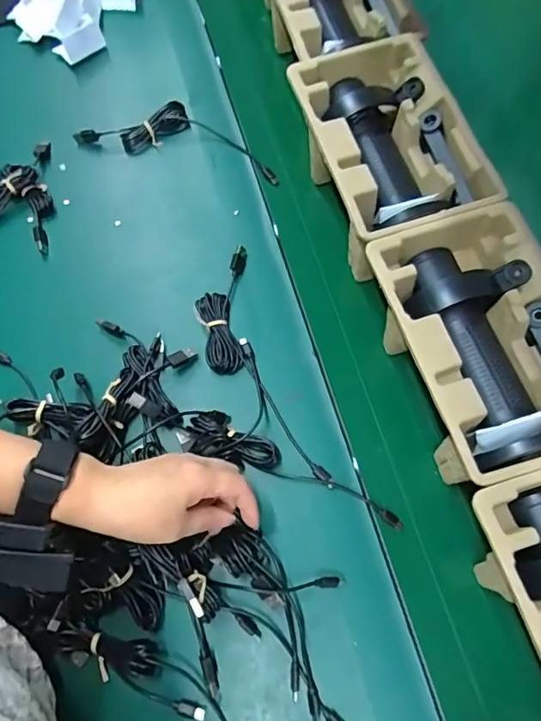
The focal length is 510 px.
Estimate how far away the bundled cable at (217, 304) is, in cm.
54.4
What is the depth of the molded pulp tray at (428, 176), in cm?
53.4
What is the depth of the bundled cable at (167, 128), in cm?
63.4
